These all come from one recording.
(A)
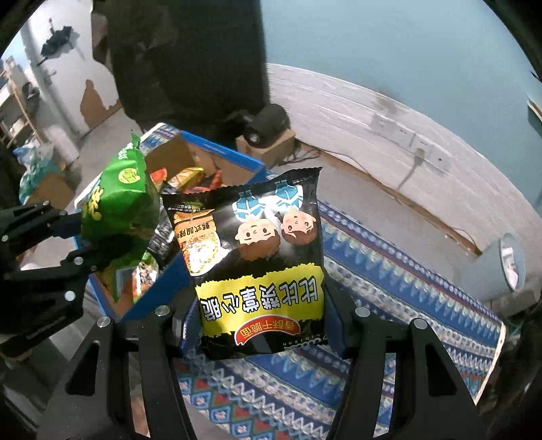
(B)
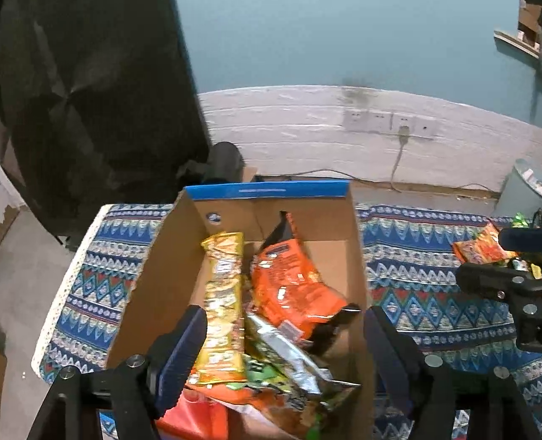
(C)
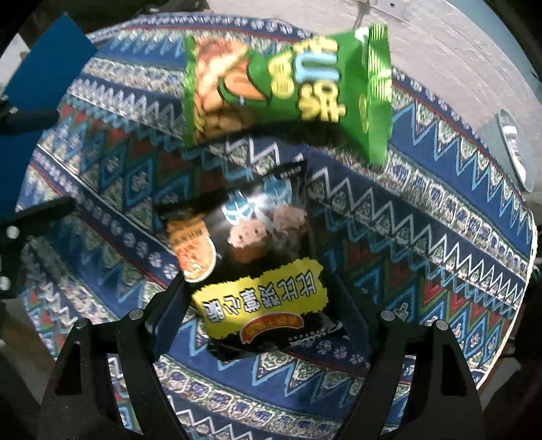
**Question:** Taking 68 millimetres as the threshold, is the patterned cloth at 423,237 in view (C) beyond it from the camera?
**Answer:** Yes.

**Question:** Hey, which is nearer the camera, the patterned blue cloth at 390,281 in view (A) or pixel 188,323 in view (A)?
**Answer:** Pixel 188,323 in view (A).

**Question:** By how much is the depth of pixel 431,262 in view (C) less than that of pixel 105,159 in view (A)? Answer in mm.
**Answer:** 1131 millimetres.

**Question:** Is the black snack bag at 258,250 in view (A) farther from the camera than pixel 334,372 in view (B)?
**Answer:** No.

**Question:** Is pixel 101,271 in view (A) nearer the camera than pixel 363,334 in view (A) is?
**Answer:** No.

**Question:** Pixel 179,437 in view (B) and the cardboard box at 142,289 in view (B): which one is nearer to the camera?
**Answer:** Pixel 179,437 in view (B).

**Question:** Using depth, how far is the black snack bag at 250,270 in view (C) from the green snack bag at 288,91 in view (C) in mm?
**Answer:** 81 millimetres.

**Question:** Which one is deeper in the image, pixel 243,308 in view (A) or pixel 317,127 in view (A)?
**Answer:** Pixel 317,127 in view (A).

